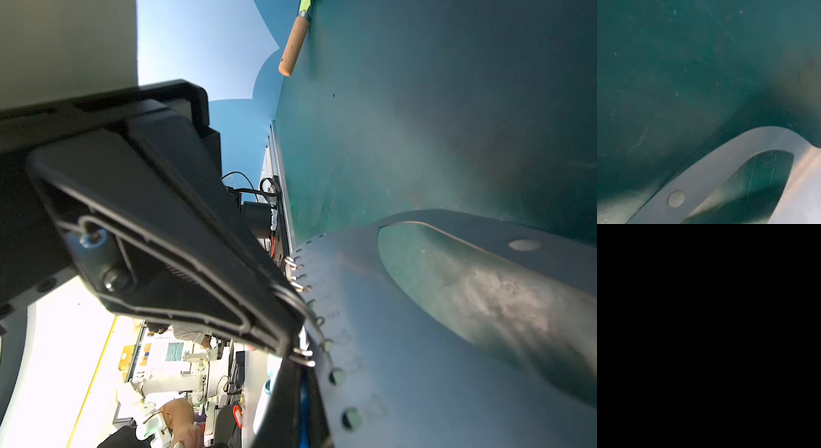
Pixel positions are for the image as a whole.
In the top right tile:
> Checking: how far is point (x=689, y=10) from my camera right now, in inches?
5.6 in
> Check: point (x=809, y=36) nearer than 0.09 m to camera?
no
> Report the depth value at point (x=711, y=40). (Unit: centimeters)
14.7 cm
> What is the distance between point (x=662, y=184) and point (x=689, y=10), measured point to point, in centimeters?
7.5 cm
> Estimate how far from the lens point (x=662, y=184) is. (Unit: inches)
5.5 in
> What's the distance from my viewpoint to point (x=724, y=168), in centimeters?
15.3 cm
